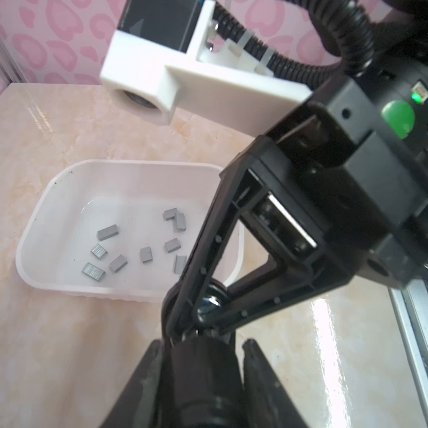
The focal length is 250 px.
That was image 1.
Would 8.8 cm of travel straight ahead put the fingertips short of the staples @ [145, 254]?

yes

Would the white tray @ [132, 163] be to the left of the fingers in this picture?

yes

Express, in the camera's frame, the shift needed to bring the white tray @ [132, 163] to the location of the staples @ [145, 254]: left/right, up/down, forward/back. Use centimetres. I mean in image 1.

1.9 cm right, 11.0 cm down, 0.6 cm back

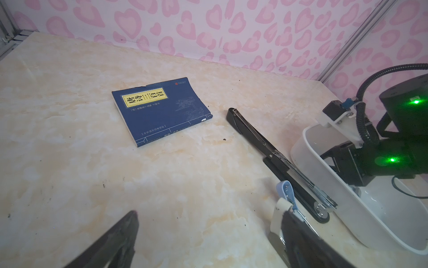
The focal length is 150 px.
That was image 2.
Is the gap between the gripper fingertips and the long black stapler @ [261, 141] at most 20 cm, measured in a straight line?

no

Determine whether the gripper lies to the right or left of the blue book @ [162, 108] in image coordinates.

right

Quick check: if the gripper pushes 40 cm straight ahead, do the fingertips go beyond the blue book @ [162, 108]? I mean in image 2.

yes

